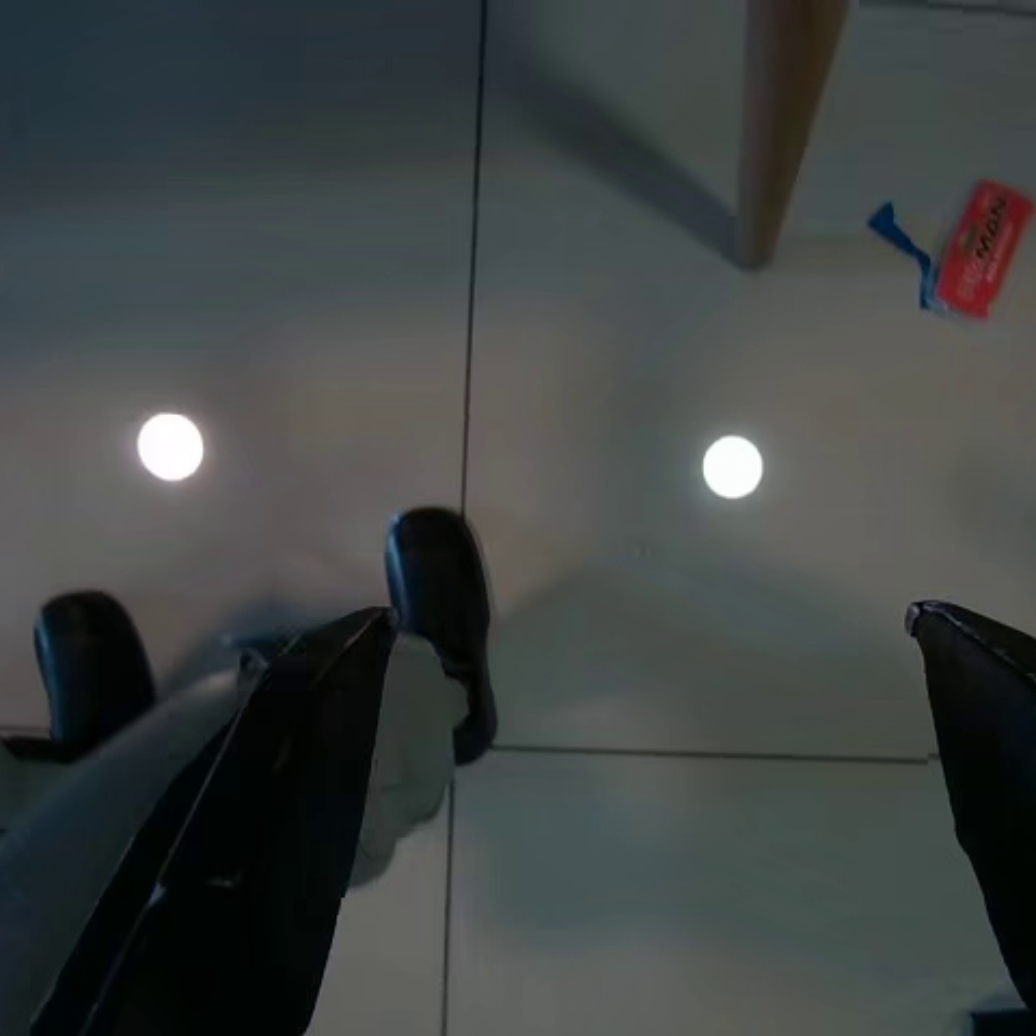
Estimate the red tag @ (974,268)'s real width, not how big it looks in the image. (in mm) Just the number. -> 46
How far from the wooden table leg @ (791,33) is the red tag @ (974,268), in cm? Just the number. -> 36.6
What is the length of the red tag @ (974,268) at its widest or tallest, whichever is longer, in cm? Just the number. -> 9.9
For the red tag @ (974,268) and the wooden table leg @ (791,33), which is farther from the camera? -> red tag
